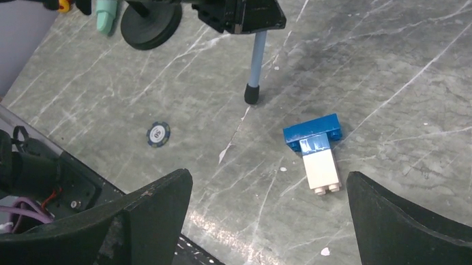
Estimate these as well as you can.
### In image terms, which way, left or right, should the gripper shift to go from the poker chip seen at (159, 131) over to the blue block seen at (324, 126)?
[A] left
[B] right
[B] right

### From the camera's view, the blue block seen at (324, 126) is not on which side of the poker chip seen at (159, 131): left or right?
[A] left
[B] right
[A] left

